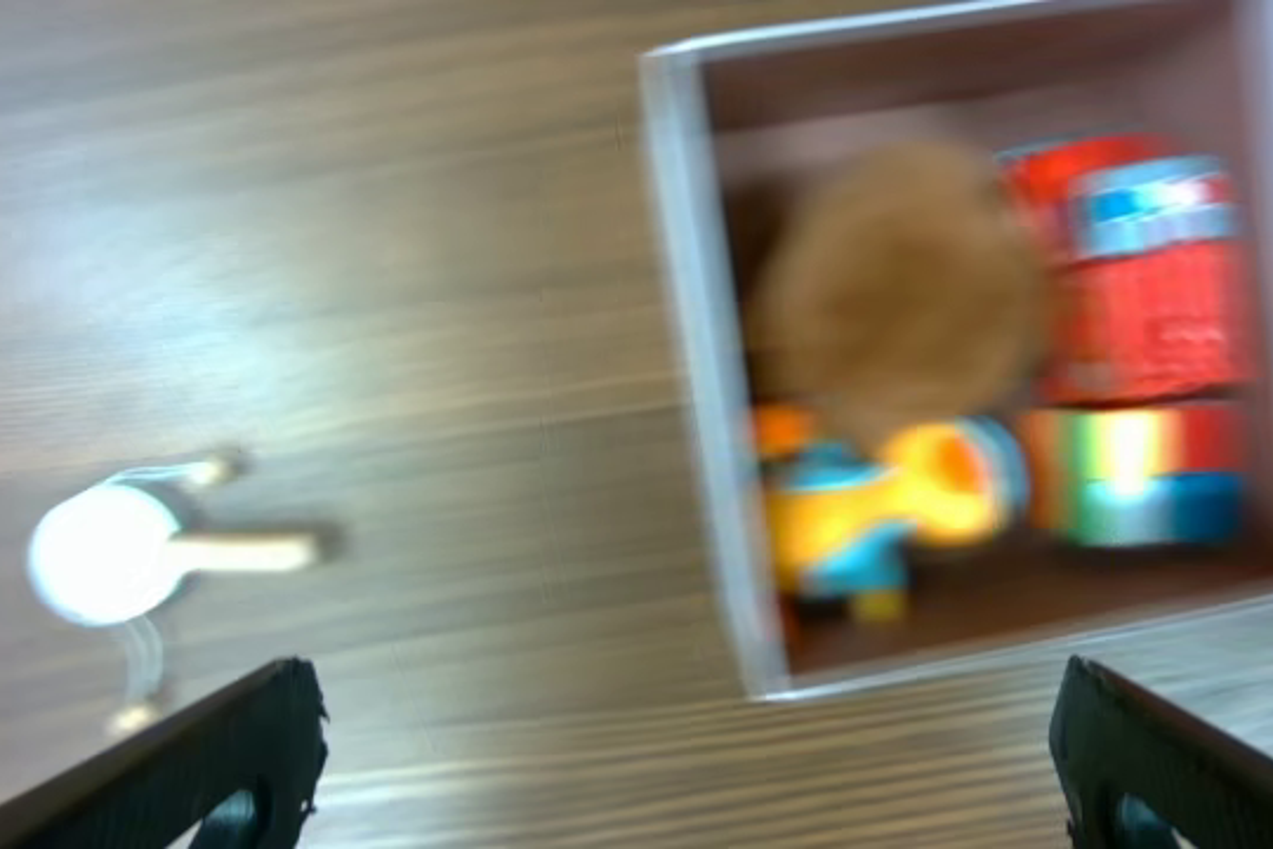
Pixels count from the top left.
Toward the wooden handle, the brown plush must move in the image in this vertical direction: down.
In this photo, the way the brown plush must go, left or right, to reach the wooden handle is left.
